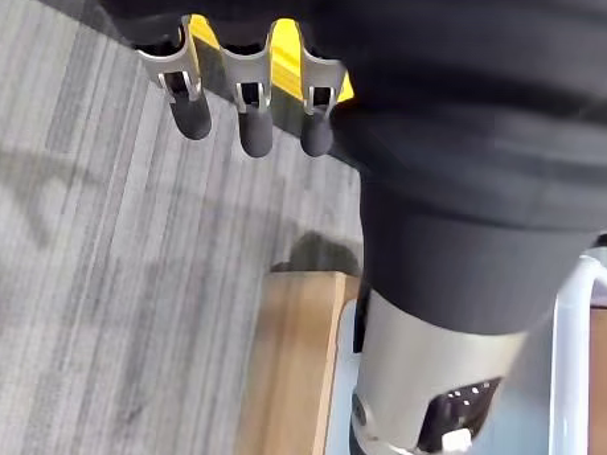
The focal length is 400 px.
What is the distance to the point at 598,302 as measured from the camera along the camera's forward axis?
35.6 centimetres

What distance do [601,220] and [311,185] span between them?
2.432 feet

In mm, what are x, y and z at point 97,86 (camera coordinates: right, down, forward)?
(-289, -199, 577)

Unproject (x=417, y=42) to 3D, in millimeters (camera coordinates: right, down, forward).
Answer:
(15, -25, 51)

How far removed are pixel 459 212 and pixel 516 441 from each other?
41.7 cm

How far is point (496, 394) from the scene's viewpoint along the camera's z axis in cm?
9.5

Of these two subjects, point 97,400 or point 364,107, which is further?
point 97,400

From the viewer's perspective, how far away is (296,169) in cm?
78.2

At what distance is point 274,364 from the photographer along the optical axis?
727mm

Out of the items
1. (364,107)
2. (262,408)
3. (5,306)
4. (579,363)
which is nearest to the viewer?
(364,107)

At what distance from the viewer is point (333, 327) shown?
654 millimetres

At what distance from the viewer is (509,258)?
0.063 meters

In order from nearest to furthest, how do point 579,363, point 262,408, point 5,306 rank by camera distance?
point 579,363
point 5,306
point 262,408

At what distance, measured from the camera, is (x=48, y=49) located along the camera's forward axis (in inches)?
21.36

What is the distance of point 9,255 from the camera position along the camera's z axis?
51.4 cm

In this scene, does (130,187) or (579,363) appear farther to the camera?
(130,187)

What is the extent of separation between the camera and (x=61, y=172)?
54.9 centimetres

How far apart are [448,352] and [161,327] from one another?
1.982 ft

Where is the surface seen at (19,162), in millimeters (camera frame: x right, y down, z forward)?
(-352, -83, 523)

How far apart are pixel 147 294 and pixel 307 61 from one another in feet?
1.799

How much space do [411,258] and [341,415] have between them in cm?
58.9

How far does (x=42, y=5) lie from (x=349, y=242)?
0.634 meters

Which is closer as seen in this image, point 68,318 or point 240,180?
point 68,318
